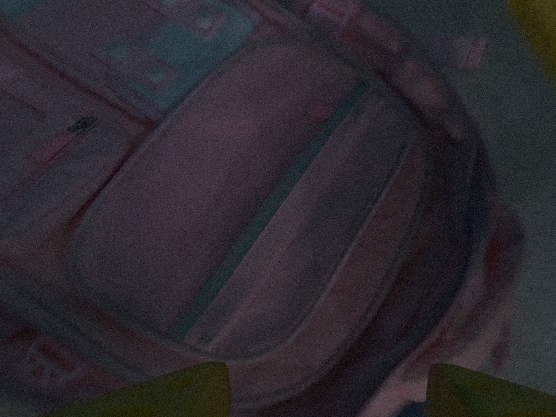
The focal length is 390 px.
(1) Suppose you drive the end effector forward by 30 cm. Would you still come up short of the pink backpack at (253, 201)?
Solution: No
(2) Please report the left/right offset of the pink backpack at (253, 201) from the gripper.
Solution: Left by 4 cm
